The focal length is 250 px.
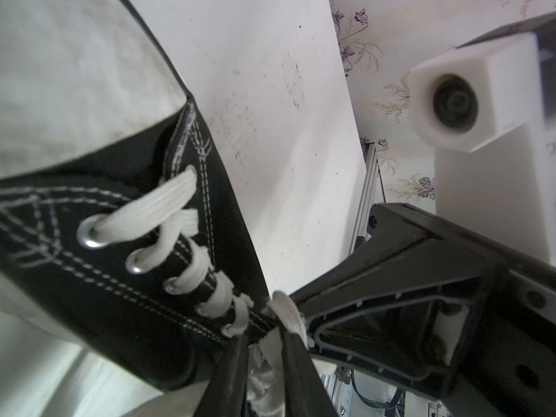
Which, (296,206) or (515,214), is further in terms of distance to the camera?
(296,206)

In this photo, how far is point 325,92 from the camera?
0.305 m

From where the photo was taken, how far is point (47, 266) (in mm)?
58

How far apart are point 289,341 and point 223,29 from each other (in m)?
0.168

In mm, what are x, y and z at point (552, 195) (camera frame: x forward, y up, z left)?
(99, 5, -103)

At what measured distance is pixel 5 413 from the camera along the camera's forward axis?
0.247ft

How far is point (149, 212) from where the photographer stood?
7.0cm

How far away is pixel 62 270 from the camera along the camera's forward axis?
0.061 meters

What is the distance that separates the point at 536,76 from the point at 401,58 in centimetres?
41.7

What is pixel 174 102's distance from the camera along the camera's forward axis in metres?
0.087

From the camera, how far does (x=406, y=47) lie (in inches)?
16.36

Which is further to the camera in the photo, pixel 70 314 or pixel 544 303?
pixel 544 303

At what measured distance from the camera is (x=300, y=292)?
123 mm

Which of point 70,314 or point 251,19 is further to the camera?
point 251,19

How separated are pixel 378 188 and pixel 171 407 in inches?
22.39

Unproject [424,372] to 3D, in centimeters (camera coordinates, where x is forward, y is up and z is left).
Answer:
(12.3, -7.3, -6.9)

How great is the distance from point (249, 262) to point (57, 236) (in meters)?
0.091

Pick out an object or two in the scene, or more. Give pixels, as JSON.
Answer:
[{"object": "flat white lace strand", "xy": [273, 373]}]
